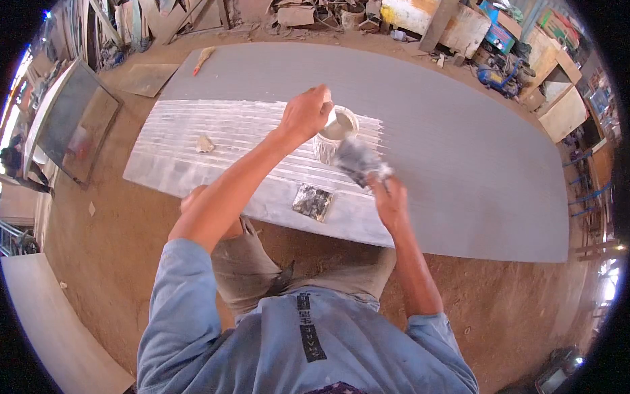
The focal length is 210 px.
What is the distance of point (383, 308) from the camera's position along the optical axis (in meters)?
0.767

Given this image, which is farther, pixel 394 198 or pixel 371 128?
pixel 371 128

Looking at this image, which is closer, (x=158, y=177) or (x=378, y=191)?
(x=378, y=191)

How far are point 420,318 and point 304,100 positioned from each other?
1.558 feet

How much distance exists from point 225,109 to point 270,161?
0.443 meters

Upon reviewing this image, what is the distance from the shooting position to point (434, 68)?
3.467ft

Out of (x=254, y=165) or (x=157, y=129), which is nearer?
(x=254, y=165)

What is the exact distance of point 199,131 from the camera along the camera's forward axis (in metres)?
0.591

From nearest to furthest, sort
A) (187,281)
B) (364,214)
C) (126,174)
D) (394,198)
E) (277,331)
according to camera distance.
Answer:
(187,281) → (277,331) → (394,198) → (364,214) → (126,174)

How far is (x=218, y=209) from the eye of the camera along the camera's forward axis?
0.286m

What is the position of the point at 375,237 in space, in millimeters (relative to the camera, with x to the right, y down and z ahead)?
(159, 107, 525)

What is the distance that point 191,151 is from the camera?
575 mm

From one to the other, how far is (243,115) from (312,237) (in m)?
0.517

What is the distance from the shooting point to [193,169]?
1.864 ft

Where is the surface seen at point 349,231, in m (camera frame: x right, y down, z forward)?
(0.089, 0.088, 0.527)

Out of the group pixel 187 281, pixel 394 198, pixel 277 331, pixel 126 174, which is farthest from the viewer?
pixel 126 174

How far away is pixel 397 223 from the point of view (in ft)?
1.111

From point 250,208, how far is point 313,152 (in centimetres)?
22.9

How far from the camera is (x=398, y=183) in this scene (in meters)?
0.349

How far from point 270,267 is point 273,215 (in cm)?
13.5

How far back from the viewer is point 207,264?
25.3cm

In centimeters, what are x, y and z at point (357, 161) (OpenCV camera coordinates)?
(7.9, -6.5, 37.5)

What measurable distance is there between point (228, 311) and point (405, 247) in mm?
465
